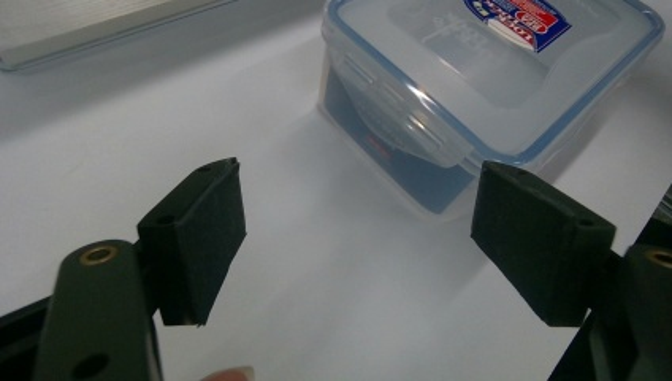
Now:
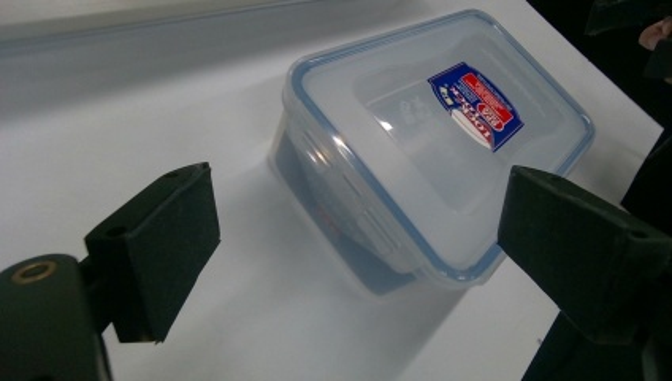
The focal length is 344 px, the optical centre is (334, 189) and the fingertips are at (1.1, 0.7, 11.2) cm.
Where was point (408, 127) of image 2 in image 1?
[443, 39]
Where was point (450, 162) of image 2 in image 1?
[491, 64]
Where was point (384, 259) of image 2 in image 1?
[431, 159]
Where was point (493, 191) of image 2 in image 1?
[539, 86]
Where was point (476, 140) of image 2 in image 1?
[517, 43]
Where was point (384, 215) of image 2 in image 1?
[426, 114]
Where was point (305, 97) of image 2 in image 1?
[341, 24]
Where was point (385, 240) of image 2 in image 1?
[431, 138]
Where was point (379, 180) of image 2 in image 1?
[418, 84]
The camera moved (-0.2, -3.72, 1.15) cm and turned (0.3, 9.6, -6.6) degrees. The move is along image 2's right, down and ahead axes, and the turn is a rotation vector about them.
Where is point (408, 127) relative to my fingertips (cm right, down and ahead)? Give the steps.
Match in image 1: (443, 39)
Lens distortion: small
Corrected for the turn = (443, 39) rotated by (-0.3, -9.6, 6.6) degrees = (398, 57)
Parallax in y = 57 − 127 = -70 px
Pixels from centre = 57 − 189 = -132 px
Depth = (focal length × move down − pixels from centre × move ahead) ÷ parallax = (344 × (-3.72) − (-132) × 1.15) ÷ (-70) = (-1279.68 − (-151.8)) ÷ (-70) = -1127.88 ÷ (-70) = 16.1 cm
Right of the camera = (x − centre x) × depth ÷ focal length = (408 − 334) × 16.1 ÷ 344 = 3.5 cm
Down from the camera = (y − centre y) × depth ÷ focal length = (127 − 189) × 16.1 ÷ 344 = -2.9 cm
From the fingertips = (right, down, depth) − fingertips = (3.5, -2.9, 16.1) − (1.1, 0.7, 11.2) = (2.4, -3.6, 4.9) cm
Between the fingers? no
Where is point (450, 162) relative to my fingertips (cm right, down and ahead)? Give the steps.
Match in image 1: (491, 64)
Lens distortion: small
Corrected for the turn = (491, 64) rotated by (-0.3, -9.6, 6.6) degrees = (438, 88)
Parallax in y = 88 − 162 = -74 px
Pixels from centre = 88 − 189 = -101 px
Depth = (focal length × move down − pixels from centre × move ahead) ÷ parallax = (344 × (-3.72) − (-101) × 1.15) ÷ (-74) = (-1279.68 − (-116.15)) ÷ (-74) = -1163.53 ÷ (-74) = 15.7 cm
Right of the camera = (x − centre x) × depth ÷ focal length = (450 − 334) × 15.7 ÷ 344 = 5.3 cm
Down from the camera = (y − centre y) × depth ÷ focal length = (162 − 189) × 15.7 ÷ 344 = -1.2 cm
From the fingertips = (right, down, depth) − fingertips = (5.3, -1.2, 15.7) − (1.1, 0.7, 11.2) = (4.2, -1.9, 4.5) cm
Between the fingers? no
